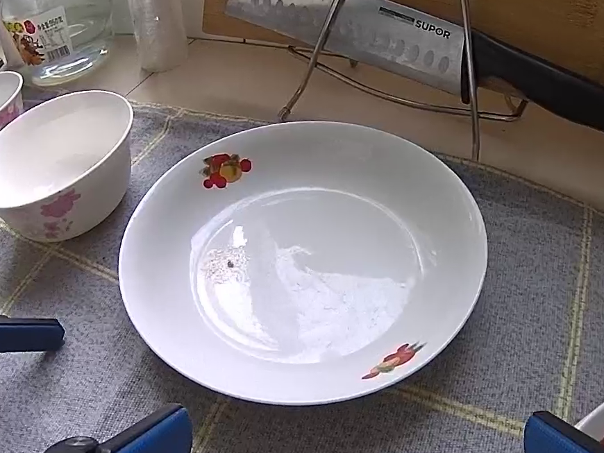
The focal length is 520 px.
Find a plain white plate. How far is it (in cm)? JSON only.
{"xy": [298, 263], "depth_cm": 27.0}
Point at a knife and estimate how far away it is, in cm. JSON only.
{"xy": [375, 31], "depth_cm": 29.5}
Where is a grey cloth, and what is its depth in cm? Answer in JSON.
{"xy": [587, 306], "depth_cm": 26.2}
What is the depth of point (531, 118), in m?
0.37
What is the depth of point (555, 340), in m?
0.25
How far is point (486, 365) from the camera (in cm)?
24.0
